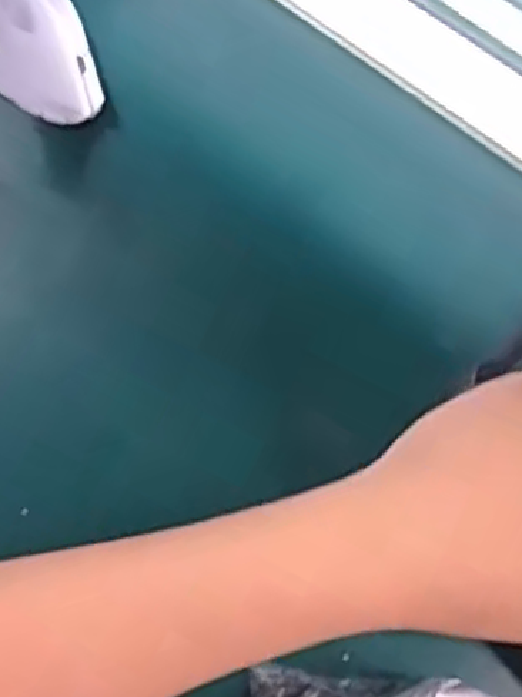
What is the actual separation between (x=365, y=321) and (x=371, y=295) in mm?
12

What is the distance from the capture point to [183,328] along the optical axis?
42.4cm

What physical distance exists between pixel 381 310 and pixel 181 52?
0.515 feet

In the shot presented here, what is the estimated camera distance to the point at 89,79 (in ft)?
1.498

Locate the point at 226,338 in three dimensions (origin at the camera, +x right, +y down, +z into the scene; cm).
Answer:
(-1.5, -0.4, 42.7)

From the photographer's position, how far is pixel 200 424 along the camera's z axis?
42.3cm

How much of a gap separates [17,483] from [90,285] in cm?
9.0

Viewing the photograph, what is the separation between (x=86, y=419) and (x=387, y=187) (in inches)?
6.66

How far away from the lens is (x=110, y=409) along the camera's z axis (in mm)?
414

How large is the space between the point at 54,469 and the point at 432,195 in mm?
206

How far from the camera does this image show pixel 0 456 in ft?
1.325

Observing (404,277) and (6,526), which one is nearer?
(6,526)

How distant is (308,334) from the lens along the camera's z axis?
1.422 ft

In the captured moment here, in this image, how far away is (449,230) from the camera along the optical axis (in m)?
0.442

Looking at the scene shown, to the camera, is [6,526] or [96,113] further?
[96,113]

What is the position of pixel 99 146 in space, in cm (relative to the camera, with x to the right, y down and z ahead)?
(-7.5, -9.4, 45.3)

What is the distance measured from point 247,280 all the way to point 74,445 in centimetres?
10.3

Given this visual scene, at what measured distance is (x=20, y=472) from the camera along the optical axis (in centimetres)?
40.0

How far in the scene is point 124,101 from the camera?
45.8cm

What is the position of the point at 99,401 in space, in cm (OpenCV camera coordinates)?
(-6.8, 2.2, 41.3)

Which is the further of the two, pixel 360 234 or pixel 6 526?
pixel 360 234
